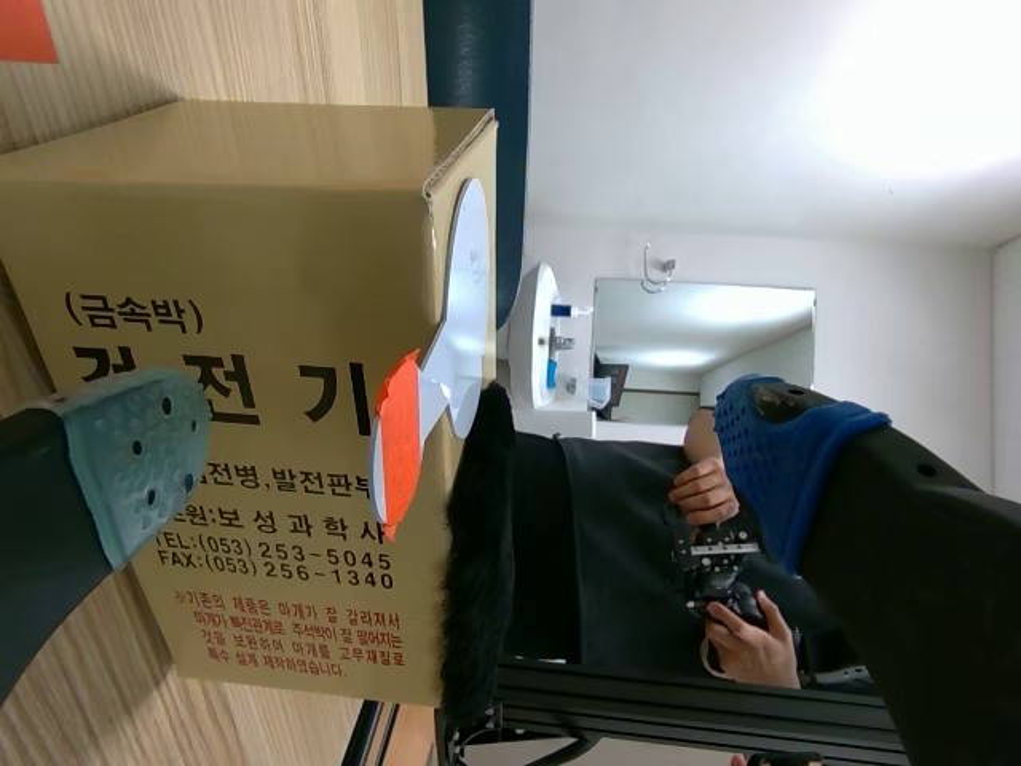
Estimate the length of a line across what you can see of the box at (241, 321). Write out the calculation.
True size ≈ 19.0 cm
Edges: (228, 680), (250, 105)
Size in pixels = √((250 - 228)² + (680 - 105)²) = 575 px
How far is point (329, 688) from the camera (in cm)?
20.9
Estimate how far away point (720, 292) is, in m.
2.620
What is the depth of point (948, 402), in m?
2.437
